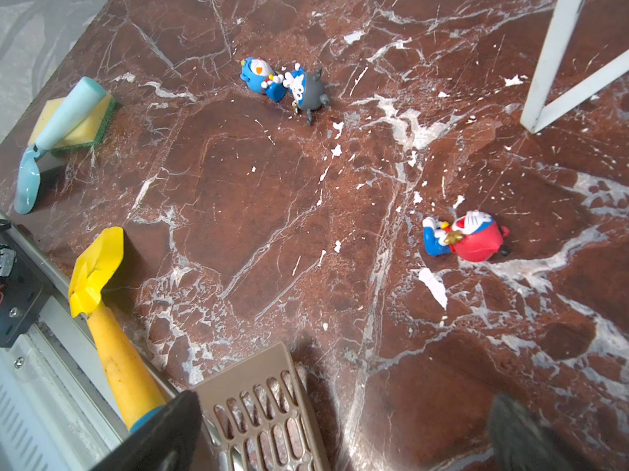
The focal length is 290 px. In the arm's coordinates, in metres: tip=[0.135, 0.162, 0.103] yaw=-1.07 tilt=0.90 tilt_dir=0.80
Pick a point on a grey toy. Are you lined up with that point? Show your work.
Grey toy: pixel (303, 84)
Going straight down, the gripper lands at: (392, 384)
Error right in the picture: about -0.056 m
Error up in the picture: about 0.221 m
Picture right, in the arm's axes = (cos(yaw), sin(yaw)) = (cos(-1.07), sin(-1.07)) = (0.480, -0.877)
Picture up, in the arm's axes = (-sin(yaw), cos(yaw)) = (0.877, 0.480)
Move = error right * picture right + error up * picture up = -0.056 * (0.480, -0.877) + 0.221 * (0.877, 0.480) = (0.167, 0.155) m
New position = tip + move = (0.135, 0.162) + (0.167, 0.155) = (0.302, 0.317) m
Length of the move = sqrt(0.167^2 + 0.155^2) = 0.228 m
Lined up (within 0.02 m)? 0.228 >= 0.02, so no
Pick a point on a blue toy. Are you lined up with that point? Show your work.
Blue toy: pixel (257, 71)
Going straight down, the gripper lands at: (392, 384)
Error right in the picture: about -0.107 m
Error up in the picture: about 0.257 m
Picture right, in the arm's axes = (cos(yaw), sin(yaw)) = (cos(-1.07), sin(-1.07)) = (0.480, -0.877)
Picture up, in the arm's axes = (-sin(yaw), cos(yaw)) = (0.877, 0.480)
Move = error right * picture right + error up * picture up = -0.107 * (0.480, -0.877) + 0.257 * (0.877, 0.480) = (0.174, 0.217) m
New position = tip + move = (0.135, 0.162) + (0.174, 0.217) = (0.309, 0.379) m
Length of the move = sqrt(0.174^2 + 0.217^2) = 0.278 m
Lined up (within 0.02 m)? 0.278 >= 0.02, so no
